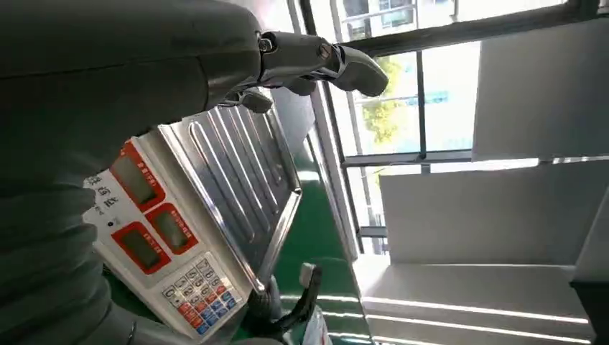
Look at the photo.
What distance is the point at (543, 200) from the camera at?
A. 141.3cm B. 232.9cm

B

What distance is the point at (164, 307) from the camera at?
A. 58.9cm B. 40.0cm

B

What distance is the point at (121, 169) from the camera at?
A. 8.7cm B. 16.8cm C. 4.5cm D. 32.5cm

D

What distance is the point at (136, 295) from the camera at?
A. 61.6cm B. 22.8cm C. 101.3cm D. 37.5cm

D

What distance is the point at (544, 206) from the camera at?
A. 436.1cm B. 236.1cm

B

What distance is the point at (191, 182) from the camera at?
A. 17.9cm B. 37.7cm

B

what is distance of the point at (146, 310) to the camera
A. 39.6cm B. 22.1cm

A

